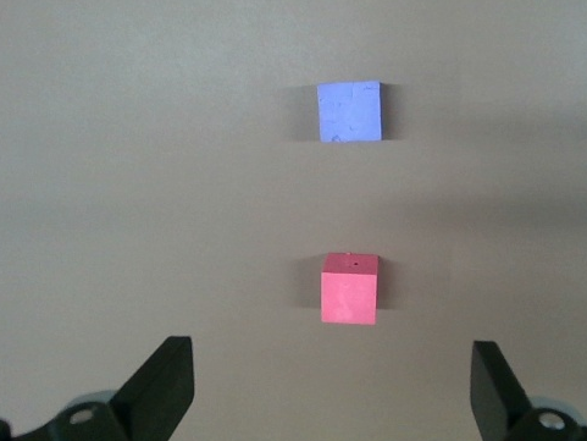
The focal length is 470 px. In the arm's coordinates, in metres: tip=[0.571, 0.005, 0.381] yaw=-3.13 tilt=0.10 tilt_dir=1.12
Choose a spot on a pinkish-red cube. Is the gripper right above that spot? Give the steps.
Pinkish-red cube: pixel (349, 275)
Going straight down, the gripper lands at: (368, 184)
Error right in the image: about -0.021 m
Error up in the image: about -0.092 m
Image right, in the arm's axes = (cos(yaw), sin(yaw)) = (cos(-3.13), sin(-3.13)) = (-1.000, -0.012)
Image up, in the arm's axes = (-sin(yaw), cos(yaw)) = (0.012, -1.000)
Move = error right * image right + error up * image up = -0.021 * (-1.000, -0.012) + (-0.092) * (0.012, -1.000) = (0.020, 0.092) m
New position = tip + move = (0.571, 0.005) + (0.020, 0.092) = (0.591, 0.097) m
Distance to move = sqrt(0.020^2 + 0.092^2) = 0.094 m
Lined up (within 0.02 m)? 0.094 >= 0.02, so no
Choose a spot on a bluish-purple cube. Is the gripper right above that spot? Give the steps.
Bluish-purple cube: pixel (349, 104)
Going straight down, the gripper lands at: (368, 184)
Error right in the image: about -0.016 m
Error up in the image: about 0.090 m
Image right, in the arm's axes = (cos(yaw), sin(yaw)) = (cos(-3.13), sin(-3.13)) = (-1.000, -0.012)
Image up, in the arm's axes = (-sin(yaw), cos(yaw)) = (0.012, -1.000)
Move = error right * image right + error up * image up = -0.016 * (-1.000, -0.012) + 0.090 * (0.012, -1.000) = (0.017, -0.090) m
New position = tip + move = (0.571, 0.005) + (0.017, -0.090) = (0.588, -0.085) m
Distance to move = sqrt(0.017^2 + (-0.090)^2) = 0.092 m
Lined up (within 0.02 m)? 0.092 >= 0.02, so no
